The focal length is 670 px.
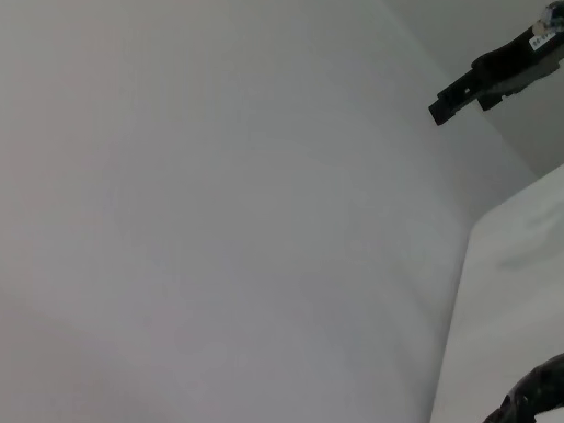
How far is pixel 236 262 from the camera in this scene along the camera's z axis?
0.519 meters

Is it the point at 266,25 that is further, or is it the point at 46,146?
the point at 266,25

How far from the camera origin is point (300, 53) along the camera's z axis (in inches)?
28.58

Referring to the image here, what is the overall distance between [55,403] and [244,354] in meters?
0.152

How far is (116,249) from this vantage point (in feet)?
1.461

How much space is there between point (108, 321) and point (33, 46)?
0.673 feet

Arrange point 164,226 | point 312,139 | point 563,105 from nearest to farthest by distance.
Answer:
point 164,226, point 312,139, point 563,105

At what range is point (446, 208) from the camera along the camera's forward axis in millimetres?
805

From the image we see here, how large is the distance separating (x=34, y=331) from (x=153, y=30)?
0.299m

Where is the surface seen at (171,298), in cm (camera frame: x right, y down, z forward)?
(-7.6, 6.0, 45.8)

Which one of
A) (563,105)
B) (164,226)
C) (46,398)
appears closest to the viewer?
(46,398)

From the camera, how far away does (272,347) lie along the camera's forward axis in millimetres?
506

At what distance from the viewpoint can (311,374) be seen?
20.61 inches

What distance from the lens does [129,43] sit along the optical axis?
0.546 metres

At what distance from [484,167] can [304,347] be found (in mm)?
496

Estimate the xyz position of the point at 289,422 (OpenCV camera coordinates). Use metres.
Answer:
(0.006, 0.154, 0.484)

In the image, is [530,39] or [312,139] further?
[312,139]

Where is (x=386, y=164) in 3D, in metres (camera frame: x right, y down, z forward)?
(0.117, -0.052, 0.749)

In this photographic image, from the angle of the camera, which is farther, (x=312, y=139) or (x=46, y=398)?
(x=312, y=139)

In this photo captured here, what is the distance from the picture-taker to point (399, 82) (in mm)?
856

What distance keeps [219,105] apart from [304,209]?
0.121 m

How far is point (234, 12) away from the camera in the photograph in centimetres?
67.2

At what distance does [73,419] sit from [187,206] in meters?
0.189
